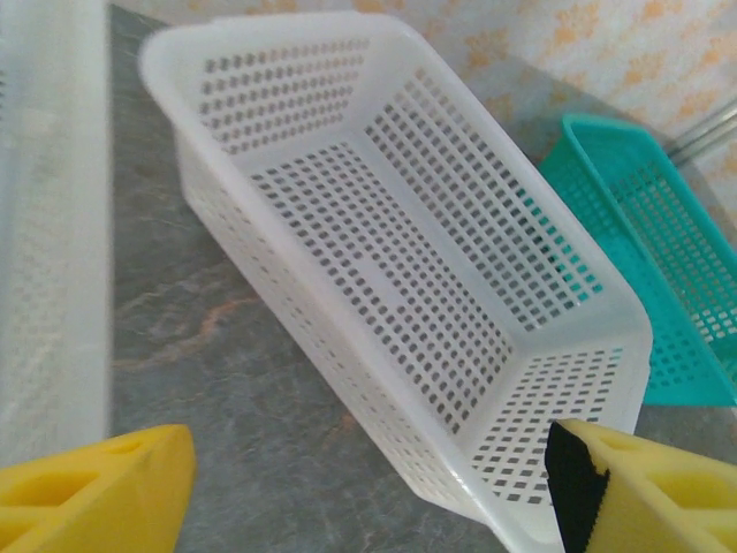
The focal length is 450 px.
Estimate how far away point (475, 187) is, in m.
0.41
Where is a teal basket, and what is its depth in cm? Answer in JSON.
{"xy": [686, 258], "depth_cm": 55.6}
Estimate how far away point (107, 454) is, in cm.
7.7
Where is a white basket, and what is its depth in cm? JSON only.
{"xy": [451, 300], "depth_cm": 40.6}
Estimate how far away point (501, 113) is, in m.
0.58
